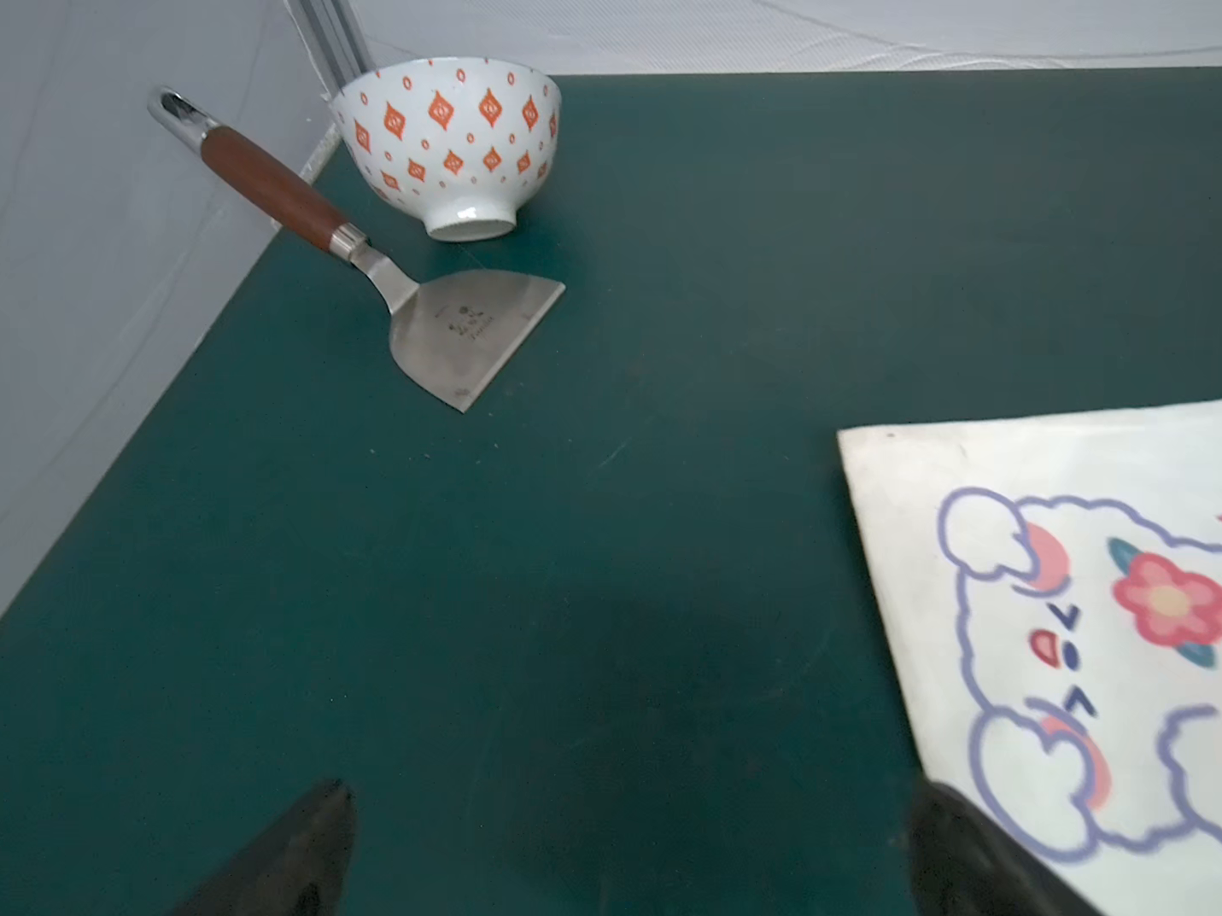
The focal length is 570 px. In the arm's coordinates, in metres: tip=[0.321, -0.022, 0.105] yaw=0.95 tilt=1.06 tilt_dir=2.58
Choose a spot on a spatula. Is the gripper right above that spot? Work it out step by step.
Spatula: at (456, 330)
Where the gripper would land: (661, 860)
Error right in the picture ≈ -0.100 m
Error up in the picture ≈ 0.224 m
Picture right, in the arm's axes = (cos(yaw), sin(yaw)) = (cos(0.95), sin(0.95)) = (0.582, 0.813)
Picture up, in the arm's axes = (-sin(yaw), cos(yaw)) = (-0.813, 0.582)
Move = error right × picture right + error up × picture up = -0.100 × (0.582, 0.813) + 0.224 × (-0.813, 0.582) = (-0.240, 0.049) m
New position = tip + move = (0.321, -0.022) + (-0.240, 0.049) = (0.081, 0.027) m
Distance to move = √((-0.240)² + 0.049²) = 0.245 m
Lined up (within 0.02 m)? 0.245 ≥ 0.02, so no
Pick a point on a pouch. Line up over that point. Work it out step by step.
Pouch: at (1149, 668)
Where the gripper would land: (661, 860)
Error right in the picture ≈ 0.156 m
Error up in the picture ≈ 0.047 m
Picture right, in the arm's axes = (cos(yaw), sin(yaw)) = (cos(0.95), sin(0.95)) = (0.582, 0.813)
Picture up, in the arm's axes = (-sin(yaw), cos(yaw)) = (-0.813, 0.582)
Move = error right × picture right + error up × picture up = 0.156 × (0.582, 0.813) + 0.047 × (-0.813, 0.582) = (0.053, 0.154) m
New position = tip + move = (0.321, -0.022) + (0.053, 0.154) = (0.374, 0.132) m
Distance to move = √(0.053² + 0.154²) = 0.163 m
Already lined up (within 0.02 m)? 0.163 ≥ 0.02, so no
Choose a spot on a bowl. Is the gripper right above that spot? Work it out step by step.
Bowl: at (447, 142)
Where the gripper would land: (661, 860)
Error right in the picture ≈ -0.088 m
Error up in the picture ≈ 0.267 m
Picture right, in the arm's axes = (cos(yaw), sin(yaw)) = (cos(0.95), sin(0.95)) = (0.582, 0.813)
Picture up, in the arm's axes = (-sin(yaw), cos(yaw)) = (-0.813, 0.582)
Move = error right × picture right + error up × picture up = -0.088 × (0.582, 0.813) + 0.267 × (-0.813, 0.582) = (-0.268, 0.084) m
New position = tip + move = (0.321, -0.022) + (-0.268, 0.084) = (0.053, 0.062) m
Distance to move = √((-0.268)² + 0.084²) = 0.281 m
Lined up (within 0.02 m)? 0.281 ≥ 0.02, so no
